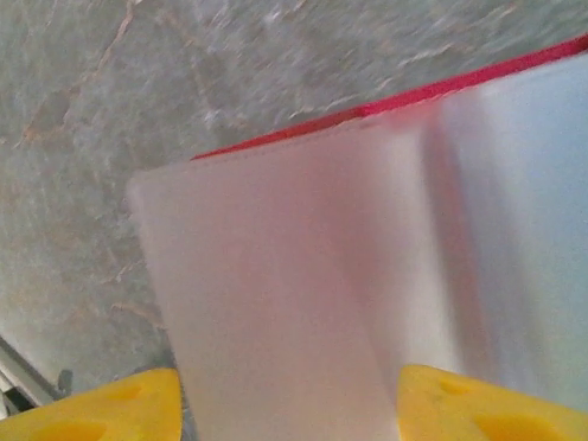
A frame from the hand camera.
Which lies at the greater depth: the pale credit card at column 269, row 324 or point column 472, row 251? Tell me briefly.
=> That's the pale credit card at column 269, row 324.
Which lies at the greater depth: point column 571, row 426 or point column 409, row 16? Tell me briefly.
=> That's point column 409, row 16.
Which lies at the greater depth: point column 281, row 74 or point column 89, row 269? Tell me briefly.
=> That's point column 89, row 269.
